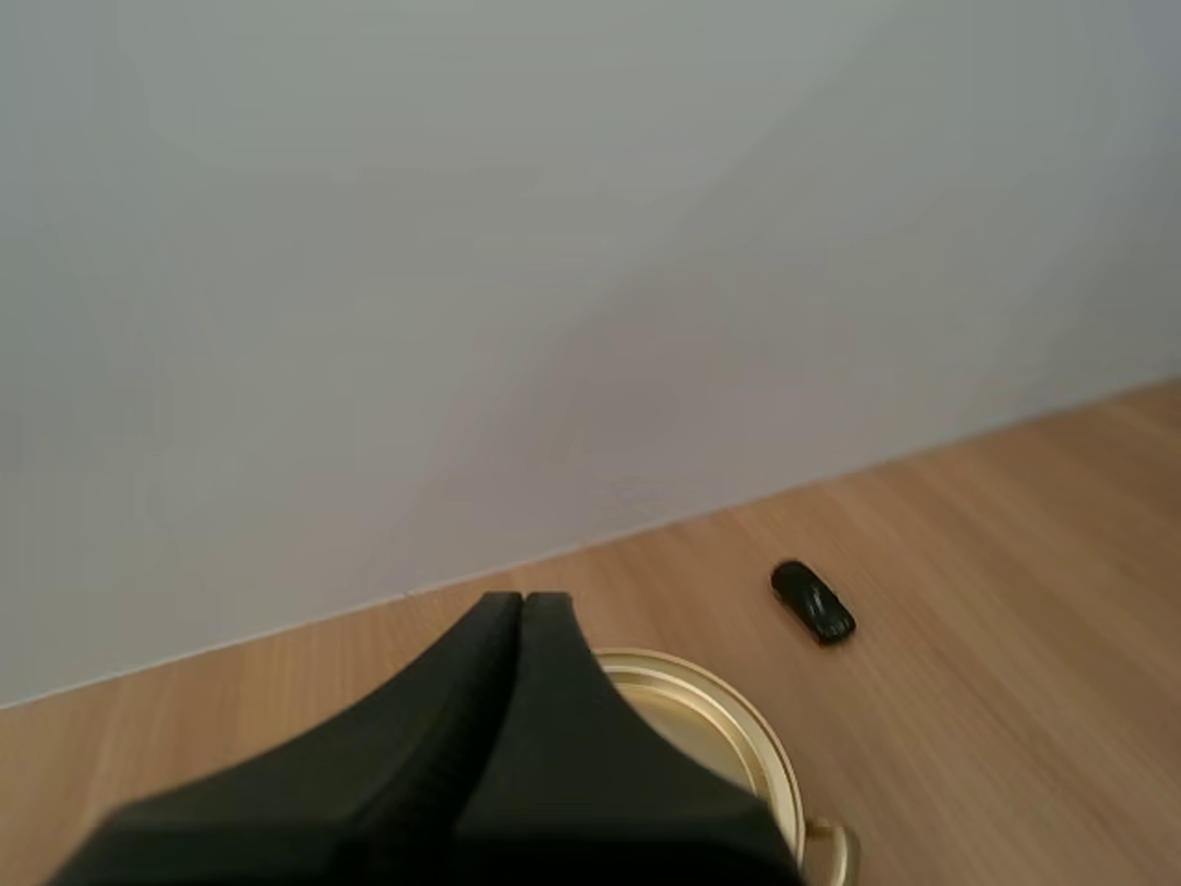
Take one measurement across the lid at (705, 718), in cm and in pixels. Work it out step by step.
Actual size ≈ 11.2 cm
Edge pixels: (629, 649), (801, 806)
Size in pixels = sqrt((801 - 629)^2 + (806 - 649)^2) = 233 px
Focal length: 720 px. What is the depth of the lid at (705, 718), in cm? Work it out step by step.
Distance from the camera = focal length * actual size / size in pixels = 720 * 11.2 / 233 = 34.6 cm
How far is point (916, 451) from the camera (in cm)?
62.3
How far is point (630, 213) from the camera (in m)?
0.421
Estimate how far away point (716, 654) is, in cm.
47.0
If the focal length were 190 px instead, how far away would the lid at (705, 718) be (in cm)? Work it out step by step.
Distance from the camera = focal length * actual size / size in pixels = 190 * 11.2 / 233 = 9.1 cm
